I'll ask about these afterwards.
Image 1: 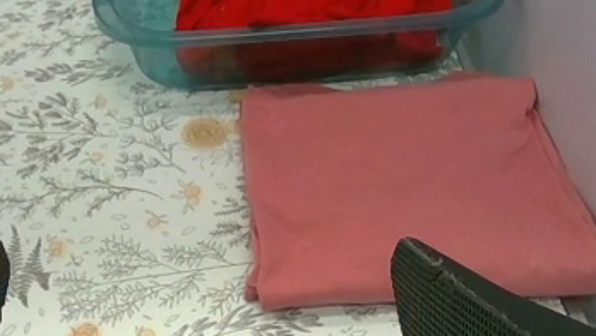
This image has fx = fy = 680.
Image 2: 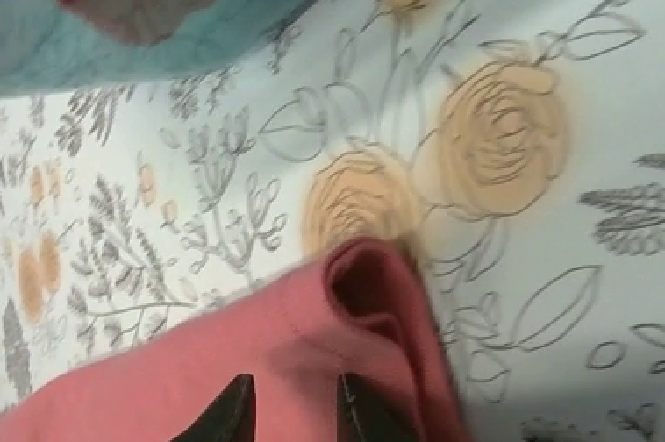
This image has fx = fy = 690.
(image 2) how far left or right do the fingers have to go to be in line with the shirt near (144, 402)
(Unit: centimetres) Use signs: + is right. -5.1
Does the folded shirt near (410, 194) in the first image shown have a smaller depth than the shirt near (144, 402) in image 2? no
